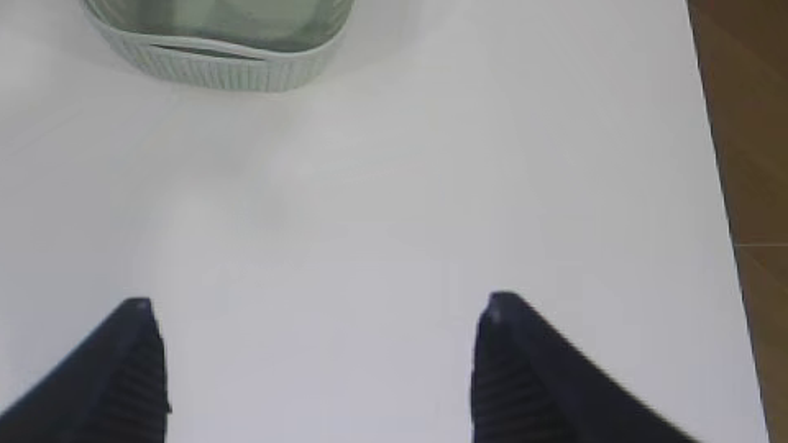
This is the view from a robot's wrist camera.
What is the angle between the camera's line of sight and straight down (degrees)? 15°
